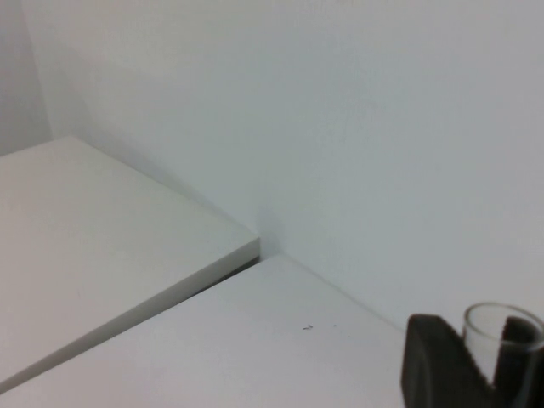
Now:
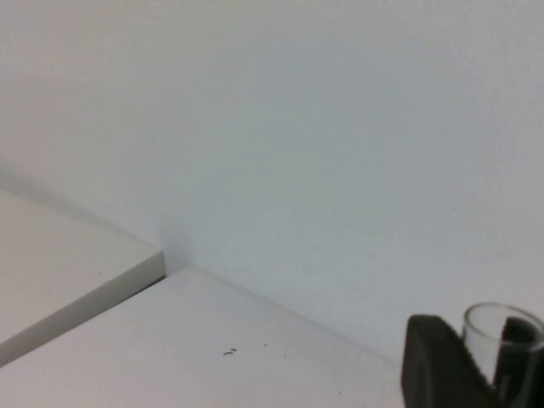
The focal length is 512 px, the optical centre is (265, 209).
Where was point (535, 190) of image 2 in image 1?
out of view
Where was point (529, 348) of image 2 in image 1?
on the gripper
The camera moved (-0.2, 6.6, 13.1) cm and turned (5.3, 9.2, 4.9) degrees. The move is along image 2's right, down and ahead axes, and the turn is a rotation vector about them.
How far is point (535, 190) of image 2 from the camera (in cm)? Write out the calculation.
In image 1: out of view, so can't triangulate
Estimated depth ≈ 32.2 cm
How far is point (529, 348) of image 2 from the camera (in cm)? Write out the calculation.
In image 1: it moves with the camera, so can't triangulate
Estimated depth ≈ 10.0 cm
